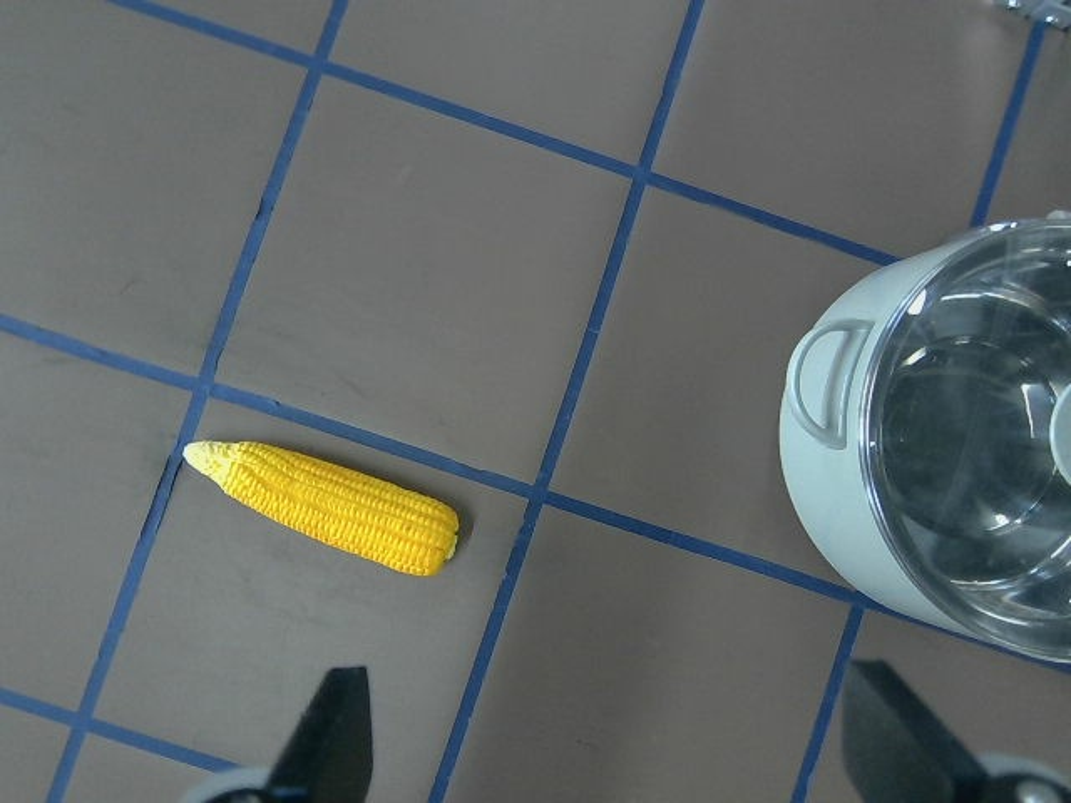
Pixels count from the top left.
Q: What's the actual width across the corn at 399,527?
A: approx. 0.046 m
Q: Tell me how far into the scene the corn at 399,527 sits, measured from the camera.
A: approx. 0.484 m
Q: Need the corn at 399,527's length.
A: approx. 0.187 m
